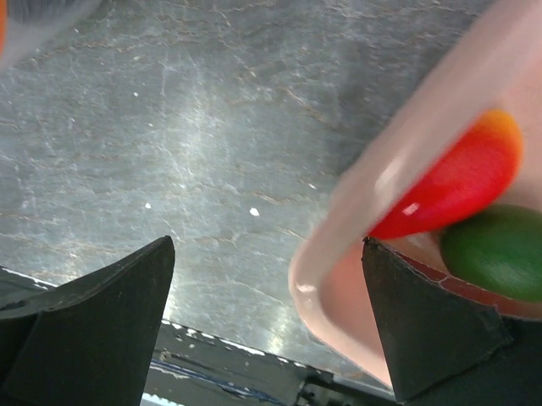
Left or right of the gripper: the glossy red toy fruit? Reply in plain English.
Looks like right.

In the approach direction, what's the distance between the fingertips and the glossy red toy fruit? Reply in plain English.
Estimated 6.2 cm.

